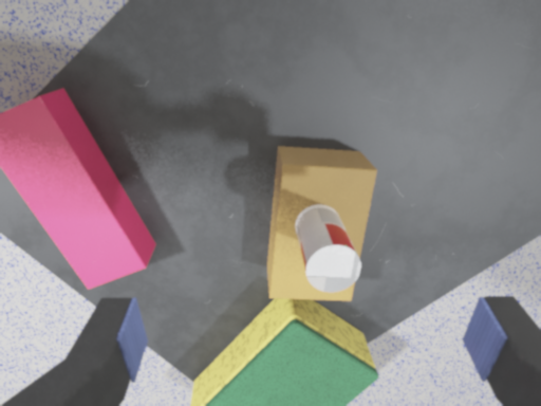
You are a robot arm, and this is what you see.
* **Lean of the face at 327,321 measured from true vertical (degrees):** 0
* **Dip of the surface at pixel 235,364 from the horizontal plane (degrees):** 89
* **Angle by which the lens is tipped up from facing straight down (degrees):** 24
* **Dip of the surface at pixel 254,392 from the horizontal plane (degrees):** 0
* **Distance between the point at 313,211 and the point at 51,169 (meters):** 0.13
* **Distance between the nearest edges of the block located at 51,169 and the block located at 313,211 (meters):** 0.07
